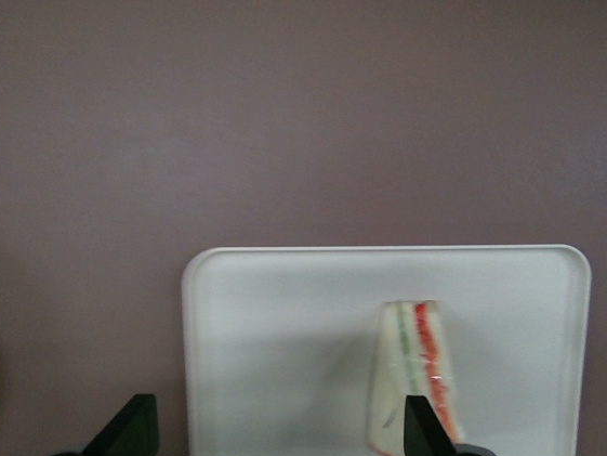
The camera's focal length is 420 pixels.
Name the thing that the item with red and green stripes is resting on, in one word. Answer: Tray
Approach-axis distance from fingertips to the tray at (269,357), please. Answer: approximately 212 mm
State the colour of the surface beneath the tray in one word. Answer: Brown
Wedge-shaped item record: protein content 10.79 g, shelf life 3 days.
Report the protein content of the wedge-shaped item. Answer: 10.79 g
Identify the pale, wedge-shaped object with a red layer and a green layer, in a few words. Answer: A sandwich wedge
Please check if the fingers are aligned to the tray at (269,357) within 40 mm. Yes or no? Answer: no
